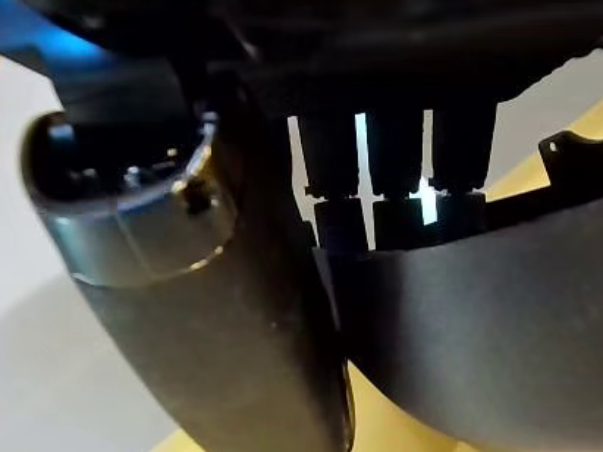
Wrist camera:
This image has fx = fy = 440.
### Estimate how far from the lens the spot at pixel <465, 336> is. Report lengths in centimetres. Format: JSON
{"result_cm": 6.8}

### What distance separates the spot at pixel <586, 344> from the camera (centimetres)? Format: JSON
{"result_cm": 5.8}

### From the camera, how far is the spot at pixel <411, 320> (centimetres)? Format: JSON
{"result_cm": 7.4}

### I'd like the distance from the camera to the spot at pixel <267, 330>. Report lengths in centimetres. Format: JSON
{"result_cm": 7.5}

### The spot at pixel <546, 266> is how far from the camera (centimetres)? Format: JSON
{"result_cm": 5.7}

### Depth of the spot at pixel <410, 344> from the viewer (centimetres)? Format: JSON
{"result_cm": 7.6}

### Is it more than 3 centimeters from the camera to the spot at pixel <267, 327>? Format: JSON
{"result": true}

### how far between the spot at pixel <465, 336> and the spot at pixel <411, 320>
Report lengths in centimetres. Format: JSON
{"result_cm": 1.0}

